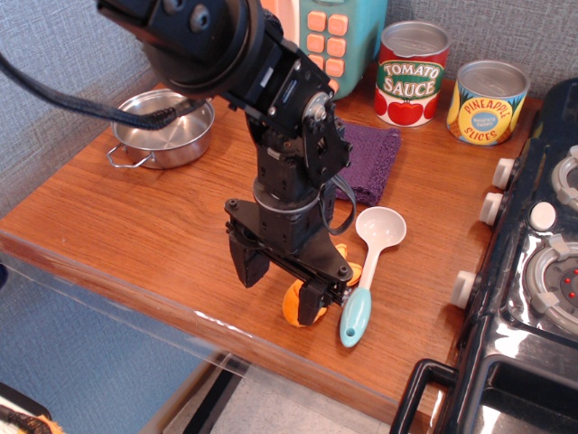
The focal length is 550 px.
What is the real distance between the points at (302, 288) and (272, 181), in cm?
8.1
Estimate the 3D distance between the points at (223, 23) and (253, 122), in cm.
10.8
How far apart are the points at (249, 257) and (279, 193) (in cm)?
9.0
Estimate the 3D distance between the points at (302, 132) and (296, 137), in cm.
0.4
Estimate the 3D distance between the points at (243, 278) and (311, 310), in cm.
6.6
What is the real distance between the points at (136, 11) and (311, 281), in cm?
22.2
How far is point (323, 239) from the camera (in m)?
0.356
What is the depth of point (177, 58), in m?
0.201
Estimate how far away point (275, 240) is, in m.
0.346
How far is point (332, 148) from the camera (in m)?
0.296
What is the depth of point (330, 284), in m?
0.352
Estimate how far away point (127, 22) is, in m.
0.173
